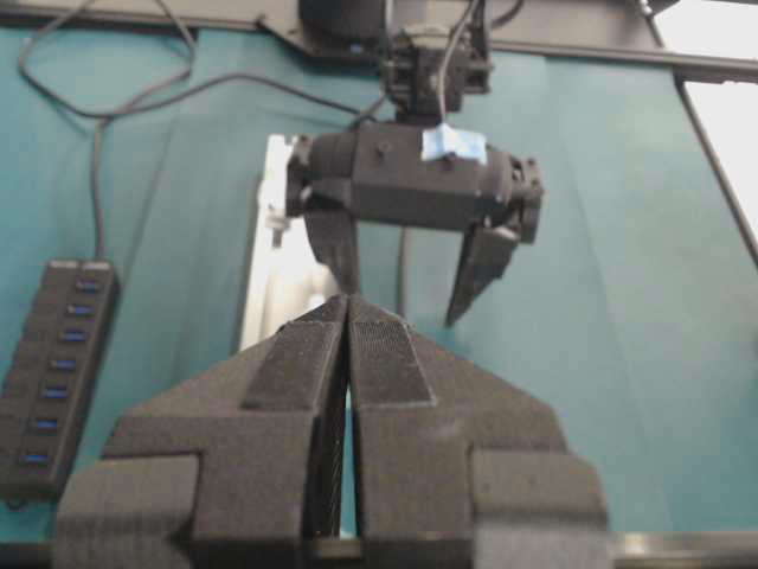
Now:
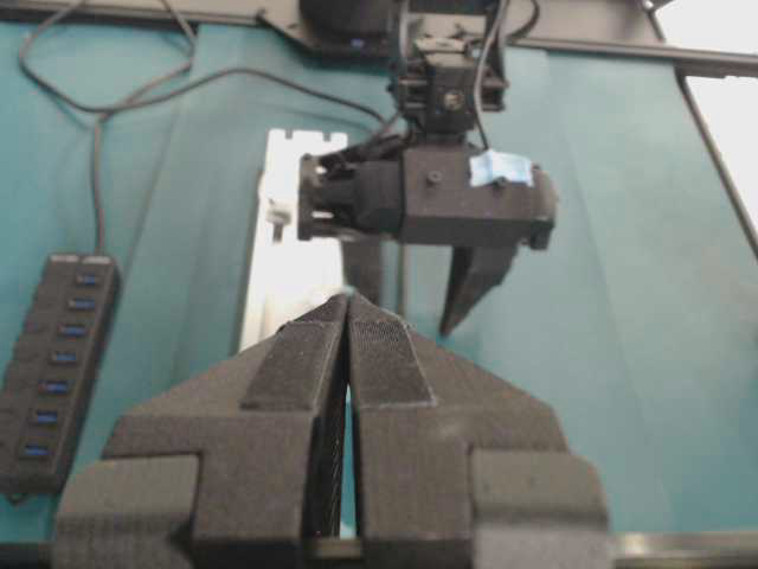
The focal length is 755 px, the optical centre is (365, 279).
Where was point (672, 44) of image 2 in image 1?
[670, 50]
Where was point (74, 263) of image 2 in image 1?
[73, 269]
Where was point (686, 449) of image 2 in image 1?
[685, 454]
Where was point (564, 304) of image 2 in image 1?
[563, 308]
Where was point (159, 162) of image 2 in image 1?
[158, 168]
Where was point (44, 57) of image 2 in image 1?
[44, 62]
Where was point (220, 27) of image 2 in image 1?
[220, 33]
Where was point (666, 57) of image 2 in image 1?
[664, 62]
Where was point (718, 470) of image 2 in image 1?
[717, 474]
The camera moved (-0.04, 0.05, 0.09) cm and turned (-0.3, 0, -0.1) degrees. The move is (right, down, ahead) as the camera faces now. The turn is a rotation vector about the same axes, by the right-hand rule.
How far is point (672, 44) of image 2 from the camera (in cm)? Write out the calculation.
In image 1: (670, 50)
Lens distortion: small
Without the rotation = (670, 50) rotated by (0.3, 0, 0.1) degrees = (671, 46)
Shift in y = 46 - 44 = 2 px, too small to triangulate
Depth by eye ≈ 76.9 cm
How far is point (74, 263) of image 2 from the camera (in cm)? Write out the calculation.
In image 1: (73, 269)
Lens distortion: small
Without the rotation = (73, 269) rotated by (0.3, 0, 0.1) degrees = (73, 265)
Shift in y = 265 - 263 = 2 px, too small to triangulate
Depth by eye ≈ 50.6 cm
